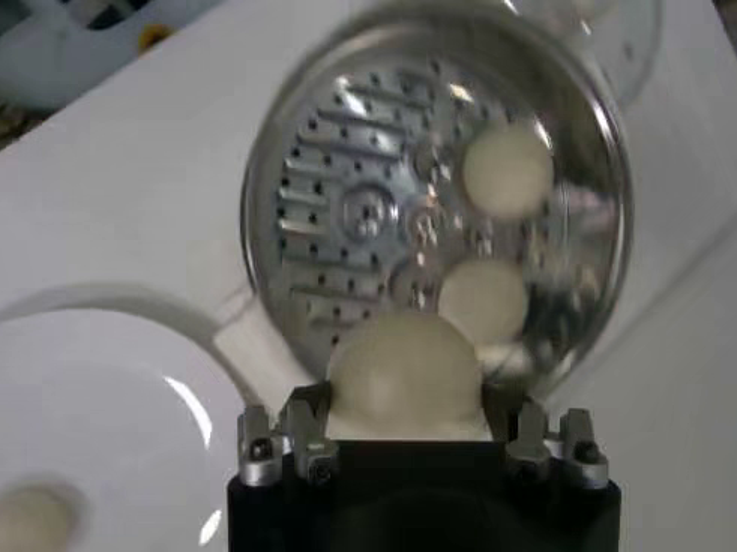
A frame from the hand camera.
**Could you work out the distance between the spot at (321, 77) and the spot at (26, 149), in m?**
0.293 metres

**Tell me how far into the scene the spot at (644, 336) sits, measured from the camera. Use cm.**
63.8 centimetres

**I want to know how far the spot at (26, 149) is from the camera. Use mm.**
448 millimetres

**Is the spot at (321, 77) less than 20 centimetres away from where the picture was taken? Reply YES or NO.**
NO

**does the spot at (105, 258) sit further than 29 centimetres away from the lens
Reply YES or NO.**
YES

